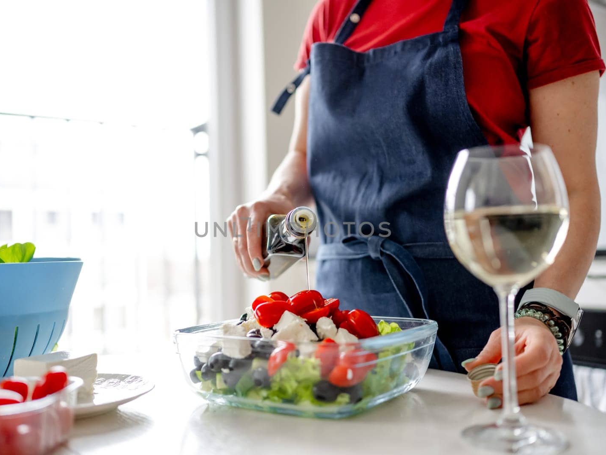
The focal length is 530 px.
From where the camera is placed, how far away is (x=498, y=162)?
0.41 metres

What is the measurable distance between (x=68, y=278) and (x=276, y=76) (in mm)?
1634

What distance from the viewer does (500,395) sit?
0.57m

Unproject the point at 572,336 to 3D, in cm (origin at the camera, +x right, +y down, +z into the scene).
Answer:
(36, 14, 71)

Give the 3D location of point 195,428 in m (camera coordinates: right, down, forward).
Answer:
(-0.11, 0.20, 0.53)

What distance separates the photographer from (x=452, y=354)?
92 cm

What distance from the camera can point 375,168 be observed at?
108 cm

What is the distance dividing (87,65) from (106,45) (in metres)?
0.12

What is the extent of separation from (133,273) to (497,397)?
203cm

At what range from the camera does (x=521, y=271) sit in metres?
0.44

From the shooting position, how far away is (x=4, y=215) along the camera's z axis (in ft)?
6.94

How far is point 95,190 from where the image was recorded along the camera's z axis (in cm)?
224

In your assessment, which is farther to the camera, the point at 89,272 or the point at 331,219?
the point at 89,272

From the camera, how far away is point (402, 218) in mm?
1025

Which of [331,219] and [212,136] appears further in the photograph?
[212,136]

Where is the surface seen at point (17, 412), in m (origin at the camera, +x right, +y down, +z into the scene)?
(-0.22, 0.14, 0.40)

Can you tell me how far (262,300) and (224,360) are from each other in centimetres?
12

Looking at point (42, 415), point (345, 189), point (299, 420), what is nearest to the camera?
point (42, 415)

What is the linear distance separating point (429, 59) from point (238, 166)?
4.70ft

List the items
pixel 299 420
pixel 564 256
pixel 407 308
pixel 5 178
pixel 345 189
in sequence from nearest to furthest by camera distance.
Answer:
pixel 299 420
pixel 564 256
pixel 407 308
pixel 345 189
pixel 5 178

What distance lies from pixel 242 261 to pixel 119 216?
1.50 m

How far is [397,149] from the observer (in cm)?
105

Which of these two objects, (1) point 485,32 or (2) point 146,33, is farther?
(2) point 146,33
